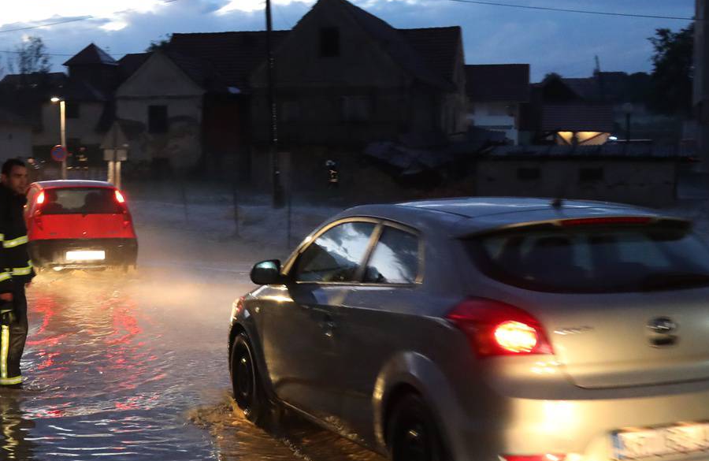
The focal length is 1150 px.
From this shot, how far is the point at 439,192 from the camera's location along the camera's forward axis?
38.0 meters

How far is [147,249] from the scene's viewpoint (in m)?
23.9

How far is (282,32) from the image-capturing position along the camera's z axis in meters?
58.5

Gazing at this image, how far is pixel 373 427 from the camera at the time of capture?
5.92m

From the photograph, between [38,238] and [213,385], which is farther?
[38,238]

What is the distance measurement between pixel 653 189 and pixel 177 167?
32.3 m

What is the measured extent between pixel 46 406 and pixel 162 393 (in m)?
0.89

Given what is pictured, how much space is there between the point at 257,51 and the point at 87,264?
46839 millimetres

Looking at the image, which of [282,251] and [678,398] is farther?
[282,251]

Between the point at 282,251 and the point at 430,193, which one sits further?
the point at 430,193

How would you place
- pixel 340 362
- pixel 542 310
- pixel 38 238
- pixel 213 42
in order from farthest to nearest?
pixel 213 42 → pixel 38 238 → pixel 340 362 → pixel 542 310

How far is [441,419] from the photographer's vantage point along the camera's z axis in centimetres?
521

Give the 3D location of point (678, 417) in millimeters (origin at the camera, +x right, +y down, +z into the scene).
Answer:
(1446, 833, 5098)

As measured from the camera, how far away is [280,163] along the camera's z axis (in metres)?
41.2

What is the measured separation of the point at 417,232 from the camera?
5835mm

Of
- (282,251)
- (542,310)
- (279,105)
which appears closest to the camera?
(542,310)

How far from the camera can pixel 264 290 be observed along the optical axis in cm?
778

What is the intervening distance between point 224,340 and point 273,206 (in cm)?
2491

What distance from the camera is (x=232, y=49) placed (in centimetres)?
6368

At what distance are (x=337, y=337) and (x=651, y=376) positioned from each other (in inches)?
75.7

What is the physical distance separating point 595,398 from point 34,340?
797 centimetres

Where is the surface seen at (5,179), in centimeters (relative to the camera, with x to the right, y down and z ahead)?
(-265, -39, 879)

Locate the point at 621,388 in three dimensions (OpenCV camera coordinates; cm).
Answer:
(116, 69, 499)
